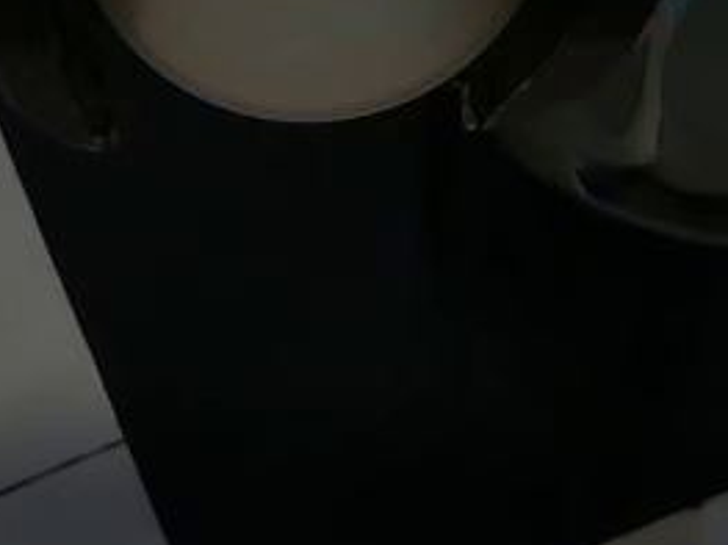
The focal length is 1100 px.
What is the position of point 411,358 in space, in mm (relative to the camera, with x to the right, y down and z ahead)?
(19, 38, 500)

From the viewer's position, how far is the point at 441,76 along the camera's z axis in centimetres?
8.8

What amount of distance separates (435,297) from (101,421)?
0.16 m

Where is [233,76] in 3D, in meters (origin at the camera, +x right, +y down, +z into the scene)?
(-0.010, -0.016, 0.087)

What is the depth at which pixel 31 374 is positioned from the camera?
19.26 inches

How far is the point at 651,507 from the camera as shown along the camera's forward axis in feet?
1.65

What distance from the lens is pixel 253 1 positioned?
0.271ft

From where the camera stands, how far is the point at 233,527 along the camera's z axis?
49.2 centimetres

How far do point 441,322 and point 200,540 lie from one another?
14.6cm

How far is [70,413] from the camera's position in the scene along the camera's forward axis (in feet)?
1.61

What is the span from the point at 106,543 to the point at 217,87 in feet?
1.43

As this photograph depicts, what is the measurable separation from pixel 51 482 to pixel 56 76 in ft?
1.42

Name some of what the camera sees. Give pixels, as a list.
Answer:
- black mat [364, 457]

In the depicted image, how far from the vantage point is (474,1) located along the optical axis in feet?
0.27

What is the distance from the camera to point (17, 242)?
491 mm
